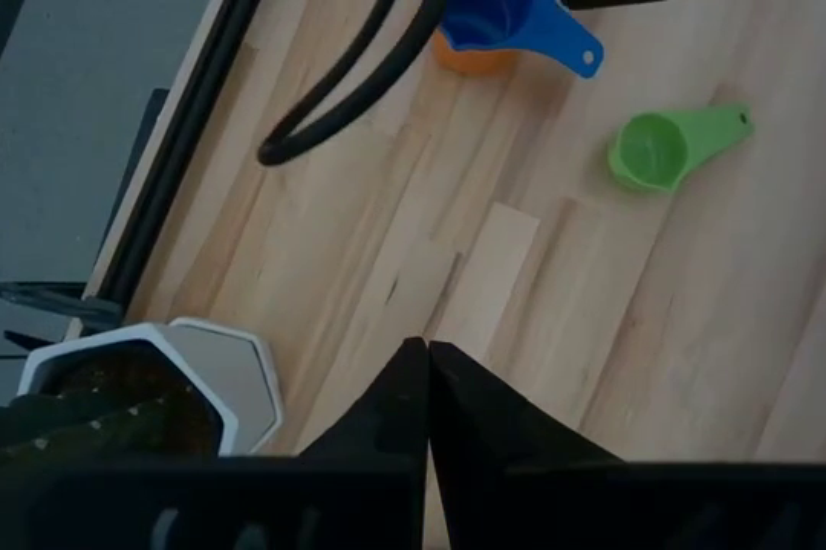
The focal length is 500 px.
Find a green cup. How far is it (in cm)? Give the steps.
Pixel: (669, 139)
Edge pixels: (678, 112), (684, 176)
Size in the image = √((684 - 678)² + (176 - 112)²) = 64 px
Physical size ≈ 5.0 cm
Depth = focal length × physical size / size in the image = 500 × 5.0 / 64 = 39.1 cm
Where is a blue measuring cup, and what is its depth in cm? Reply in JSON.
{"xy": [485, 25], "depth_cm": 35.5}
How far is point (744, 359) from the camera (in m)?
0.401
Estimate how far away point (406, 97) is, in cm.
41.6
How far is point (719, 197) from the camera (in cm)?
40.5
